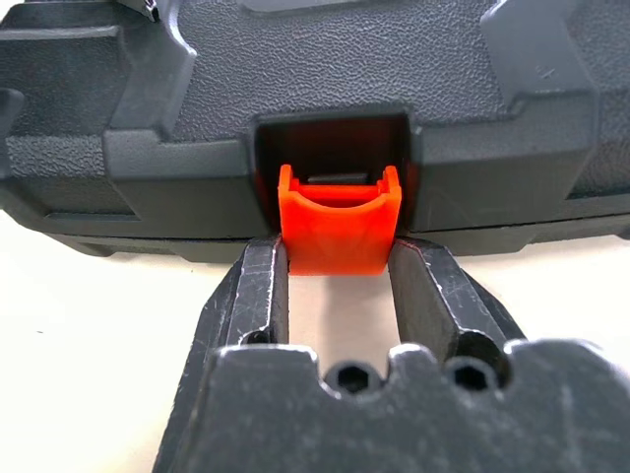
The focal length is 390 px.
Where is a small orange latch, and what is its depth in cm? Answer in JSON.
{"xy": [338, 227], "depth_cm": 9.7}
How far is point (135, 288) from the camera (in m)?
0.146
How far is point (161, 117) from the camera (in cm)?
9.7
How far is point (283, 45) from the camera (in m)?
0.103
